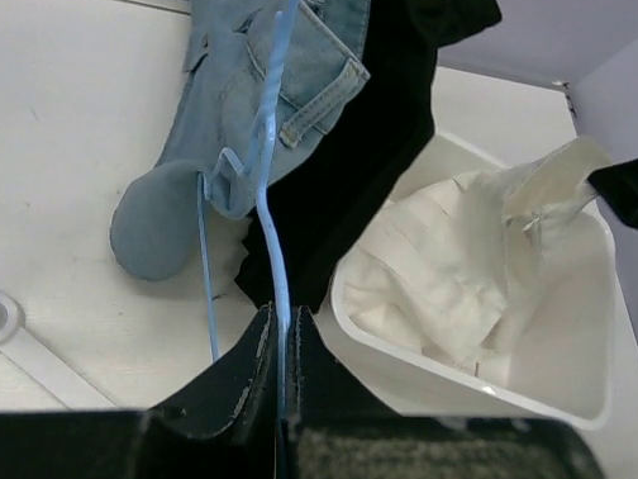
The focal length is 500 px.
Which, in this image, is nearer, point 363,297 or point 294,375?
point 294,375

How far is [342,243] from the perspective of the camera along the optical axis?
0.424 meters

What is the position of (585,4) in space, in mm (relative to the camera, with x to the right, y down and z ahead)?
(428, -377, 819)

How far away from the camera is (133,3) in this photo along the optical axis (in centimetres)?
68.8

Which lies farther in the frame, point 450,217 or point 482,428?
point 450,217

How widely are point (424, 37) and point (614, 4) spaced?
2.217 ft

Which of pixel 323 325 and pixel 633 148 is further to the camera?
pixel 633 148

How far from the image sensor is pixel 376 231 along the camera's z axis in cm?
55.9

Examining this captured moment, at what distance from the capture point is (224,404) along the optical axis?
0.076 meters

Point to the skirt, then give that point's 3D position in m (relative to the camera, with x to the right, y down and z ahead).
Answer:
(391, 128), at (0.052, -0.080, 0.365)

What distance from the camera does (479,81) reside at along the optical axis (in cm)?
90.9

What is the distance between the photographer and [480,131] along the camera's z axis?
2.829ft

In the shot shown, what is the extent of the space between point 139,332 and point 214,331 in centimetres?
8.1

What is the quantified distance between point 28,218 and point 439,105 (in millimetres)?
639

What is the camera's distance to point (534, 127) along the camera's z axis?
3.029 feet

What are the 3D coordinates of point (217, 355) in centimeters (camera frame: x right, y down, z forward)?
(-11.5, 13.1, 55.5)

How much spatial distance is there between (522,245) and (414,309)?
136 millimetres

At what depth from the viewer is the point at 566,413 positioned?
511 millimetres
